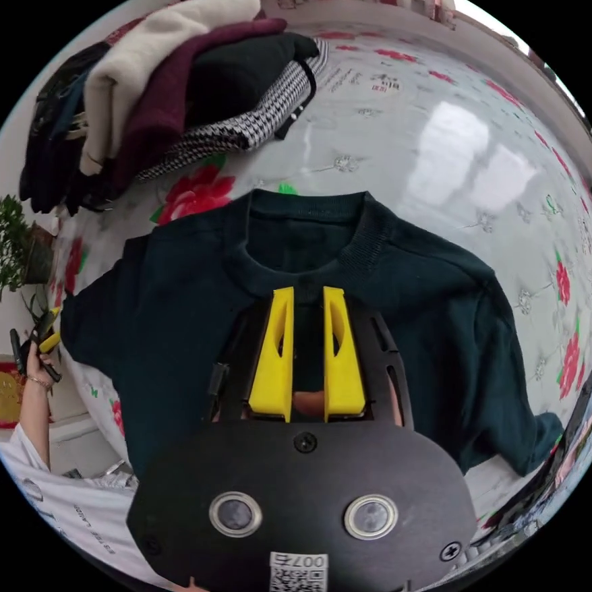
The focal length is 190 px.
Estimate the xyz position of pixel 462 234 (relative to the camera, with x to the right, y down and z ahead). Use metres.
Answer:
(0.168, -0.063, 0.140)

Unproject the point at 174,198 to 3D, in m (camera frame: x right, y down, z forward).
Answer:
(-0.175, -0.139, 0.218)

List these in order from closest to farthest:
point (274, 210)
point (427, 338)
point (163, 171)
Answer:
point (427, 338), point (274, 210), point (163, 171)

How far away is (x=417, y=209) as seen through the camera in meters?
0.153

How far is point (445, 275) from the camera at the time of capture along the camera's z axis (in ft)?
0.425

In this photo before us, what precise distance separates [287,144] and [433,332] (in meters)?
0.260

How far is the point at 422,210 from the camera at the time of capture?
5.98 inches

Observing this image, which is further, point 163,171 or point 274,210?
point 163,171

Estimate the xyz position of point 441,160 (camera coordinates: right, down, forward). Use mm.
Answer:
(178, -167, 154)

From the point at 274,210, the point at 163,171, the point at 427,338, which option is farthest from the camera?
the point at 163,171

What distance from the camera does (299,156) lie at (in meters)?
0.188

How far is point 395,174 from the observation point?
0.163 metres

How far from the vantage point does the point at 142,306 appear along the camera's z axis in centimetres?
18.1

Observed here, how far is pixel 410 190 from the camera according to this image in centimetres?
15.7

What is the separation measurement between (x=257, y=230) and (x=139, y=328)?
0.177 metres

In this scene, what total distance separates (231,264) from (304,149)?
0.163 meters

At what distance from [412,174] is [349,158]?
0.240ft

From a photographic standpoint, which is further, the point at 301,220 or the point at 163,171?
the point at 163,171

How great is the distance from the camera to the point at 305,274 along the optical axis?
155mm

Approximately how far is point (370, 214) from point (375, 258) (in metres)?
0.042

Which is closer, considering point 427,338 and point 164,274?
point 427,338

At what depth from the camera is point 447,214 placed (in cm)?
14.6

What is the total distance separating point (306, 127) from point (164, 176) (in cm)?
23.7
